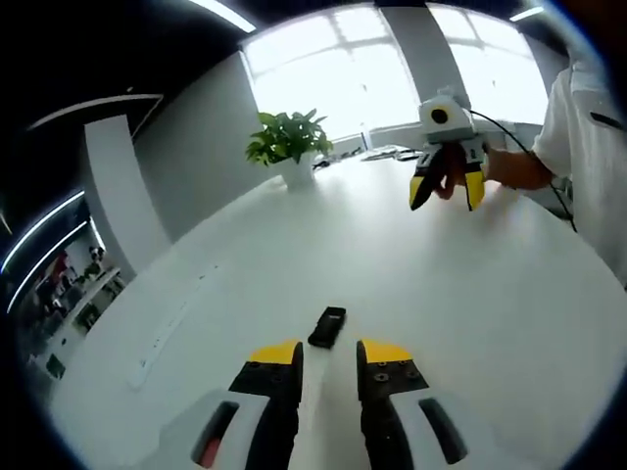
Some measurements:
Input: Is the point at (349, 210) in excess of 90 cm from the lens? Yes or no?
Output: no
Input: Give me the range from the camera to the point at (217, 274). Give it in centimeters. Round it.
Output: about 34 cm
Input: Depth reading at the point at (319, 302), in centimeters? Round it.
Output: about 21 cm
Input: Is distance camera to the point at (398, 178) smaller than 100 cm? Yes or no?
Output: yes
